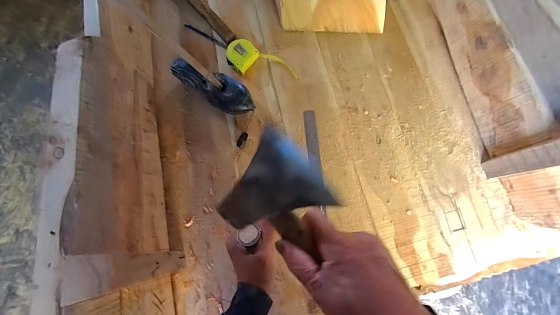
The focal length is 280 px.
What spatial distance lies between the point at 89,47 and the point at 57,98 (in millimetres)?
108

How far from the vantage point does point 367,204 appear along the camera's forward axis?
624 mm

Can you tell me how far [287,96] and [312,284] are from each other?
19.81 inches

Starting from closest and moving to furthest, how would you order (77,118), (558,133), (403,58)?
(77,118) → (558,133) → (403,58)

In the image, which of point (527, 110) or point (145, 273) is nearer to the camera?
point (145, 273)

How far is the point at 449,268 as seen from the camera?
0.61 metres

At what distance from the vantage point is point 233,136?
25.34 inches

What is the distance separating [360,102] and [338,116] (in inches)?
2.59

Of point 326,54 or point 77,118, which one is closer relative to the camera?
point 77,118

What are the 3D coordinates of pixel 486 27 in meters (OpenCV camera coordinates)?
(0.449, -0.283, 0.608)

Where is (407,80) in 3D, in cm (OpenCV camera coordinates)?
(32.3, -19.5, 70.6)

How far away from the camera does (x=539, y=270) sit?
133.3 centimetres

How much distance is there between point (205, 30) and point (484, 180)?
784 millimetres

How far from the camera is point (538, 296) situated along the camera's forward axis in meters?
1.28

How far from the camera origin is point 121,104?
0.53m

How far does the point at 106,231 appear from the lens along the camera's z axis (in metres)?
0.42

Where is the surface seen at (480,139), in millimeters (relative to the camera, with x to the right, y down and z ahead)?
(480, -44, 670)

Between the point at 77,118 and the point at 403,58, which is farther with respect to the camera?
the point at 403,58

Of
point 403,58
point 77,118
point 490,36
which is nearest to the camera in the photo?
point 77,118

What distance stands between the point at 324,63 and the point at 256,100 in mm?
198

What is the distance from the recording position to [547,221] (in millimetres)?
582

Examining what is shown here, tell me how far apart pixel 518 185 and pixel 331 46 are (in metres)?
0.53

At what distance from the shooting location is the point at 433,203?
0.63 metres
